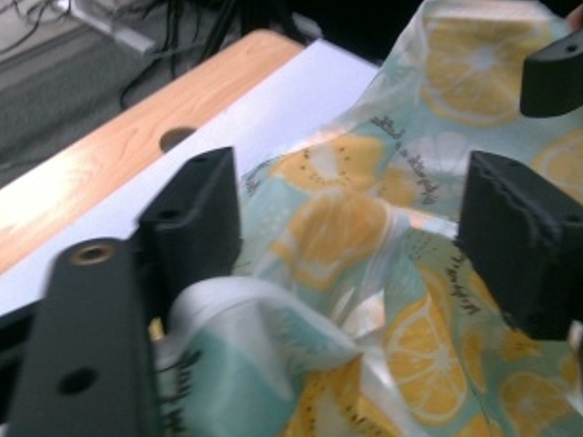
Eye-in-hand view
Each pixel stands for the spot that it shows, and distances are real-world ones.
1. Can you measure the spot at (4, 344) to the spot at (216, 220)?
4.5 cm
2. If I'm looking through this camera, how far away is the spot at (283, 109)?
48.5 cm
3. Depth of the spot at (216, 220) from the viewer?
9.6 cm
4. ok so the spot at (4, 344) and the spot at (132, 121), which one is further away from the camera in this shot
The spot at (132, 121)
